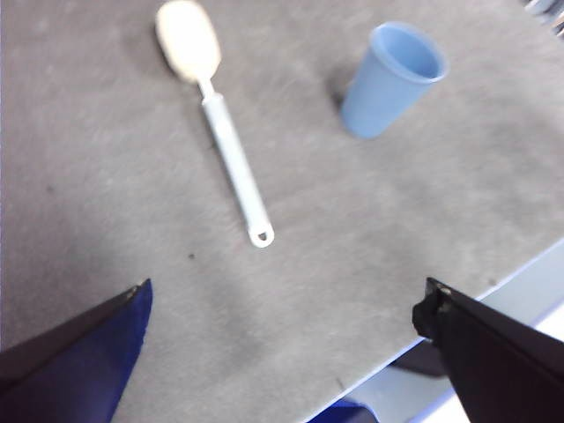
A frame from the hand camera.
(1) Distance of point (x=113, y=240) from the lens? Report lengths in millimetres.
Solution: 317 millimetres.
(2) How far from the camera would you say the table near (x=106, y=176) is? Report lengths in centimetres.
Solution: 34.1 centimetres.
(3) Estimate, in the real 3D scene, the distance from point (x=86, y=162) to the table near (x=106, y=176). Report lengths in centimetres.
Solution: 2.1 centimetres.
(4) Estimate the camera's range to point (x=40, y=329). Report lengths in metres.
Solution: 0.272 metres.
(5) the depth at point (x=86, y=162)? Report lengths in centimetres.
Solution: 34.1 centimetres.
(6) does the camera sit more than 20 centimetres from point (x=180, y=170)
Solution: Yes.
